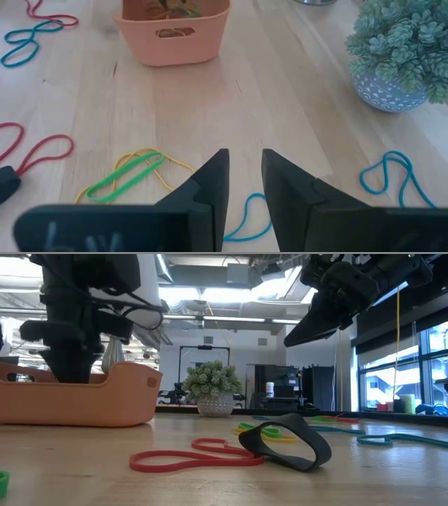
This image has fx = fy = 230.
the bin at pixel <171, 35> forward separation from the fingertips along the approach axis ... 0.204 meters
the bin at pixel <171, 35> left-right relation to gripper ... left
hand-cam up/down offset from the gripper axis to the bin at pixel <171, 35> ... up: 0.062 meters
